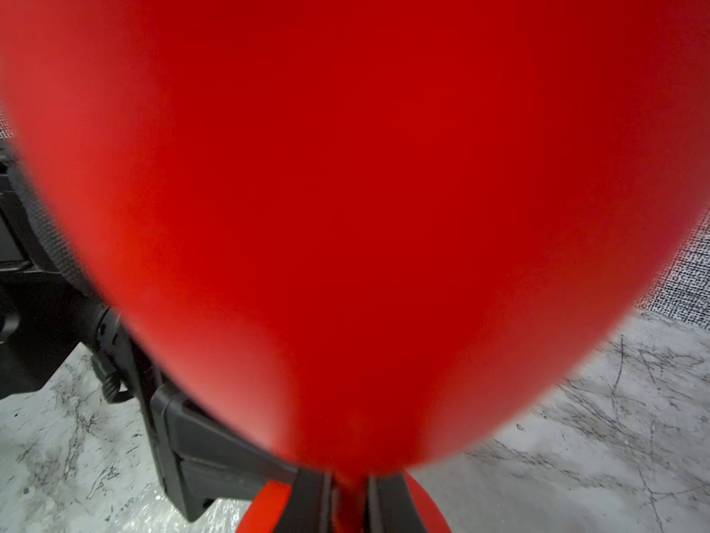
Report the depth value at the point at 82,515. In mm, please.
285

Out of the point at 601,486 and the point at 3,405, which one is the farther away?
point at 3,405

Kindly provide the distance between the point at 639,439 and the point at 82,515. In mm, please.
543

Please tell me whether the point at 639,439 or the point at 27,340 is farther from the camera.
point at 639,439

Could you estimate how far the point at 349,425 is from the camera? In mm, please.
54

